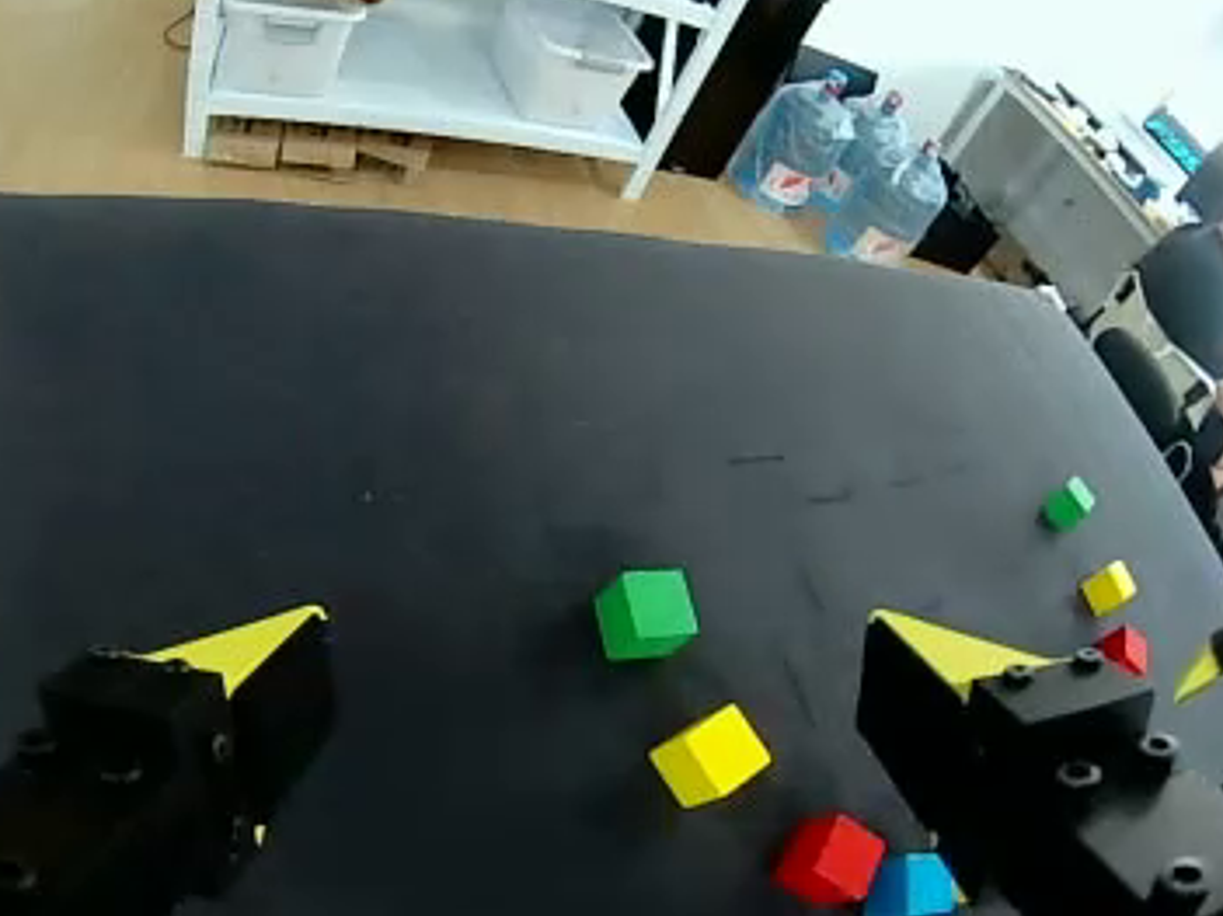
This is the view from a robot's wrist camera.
If this photo were rotated 180 degrees, which would then sit nearer the bottom edge, the green cube at column 649, row 618 or the small red cube at column 827, row 862?
=> the green cube
Counting objects from the left edge of the photo, would the yellow cube at column 712, row 757 be counted before the small light-blue cube at column 914, row 886?
=> yes
Should a centred tool travel away from or towards the right side of the frame to grab the small light-blue cube at column 914, row 886?
=> towards
If this image were split down the middle into two tiles, which tile would hold the small red cube at column 827, row 862, right or left?
=> right
